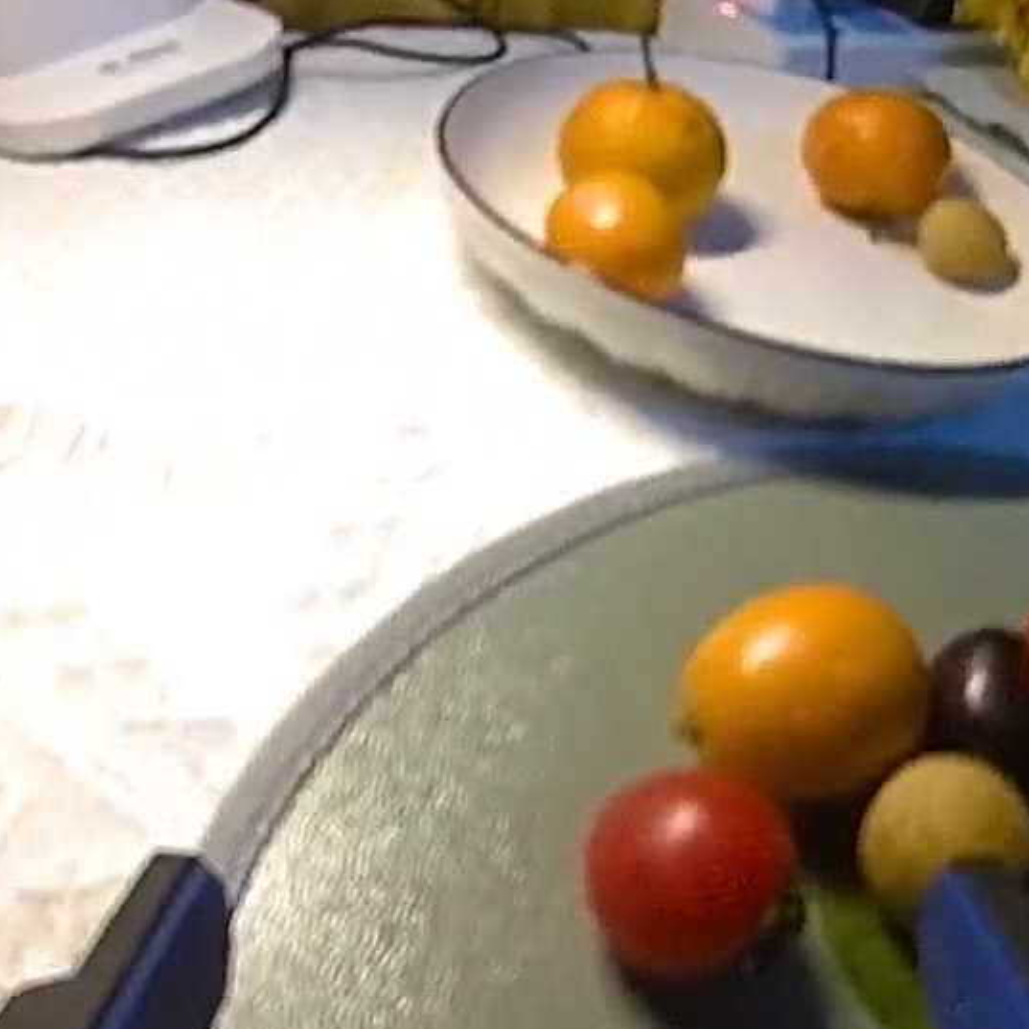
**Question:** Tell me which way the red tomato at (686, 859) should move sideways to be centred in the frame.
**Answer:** Left.

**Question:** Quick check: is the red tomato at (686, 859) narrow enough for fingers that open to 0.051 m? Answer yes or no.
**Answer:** Yes.

